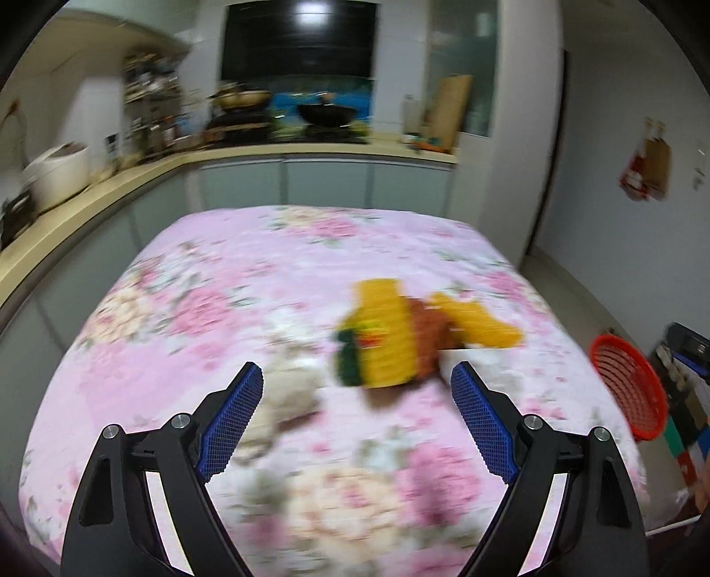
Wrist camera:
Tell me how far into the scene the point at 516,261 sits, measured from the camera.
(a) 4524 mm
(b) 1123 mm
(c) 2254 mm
(b) 1123 mm
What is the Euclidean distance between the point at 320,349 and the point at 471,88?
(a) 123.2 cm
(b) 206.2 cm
(a) 123.2 cm
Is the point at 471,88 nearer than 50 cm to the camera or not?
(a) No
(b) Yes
(a) No
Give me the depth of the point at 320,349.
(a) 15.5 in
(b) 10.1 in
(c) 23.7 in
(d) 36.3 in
(b) 10.1 in
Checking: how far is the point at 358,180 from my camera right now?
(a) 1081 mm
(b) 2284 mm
(a) 1081 mm
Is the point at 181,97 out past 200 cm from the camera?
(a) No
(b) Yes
(a) No
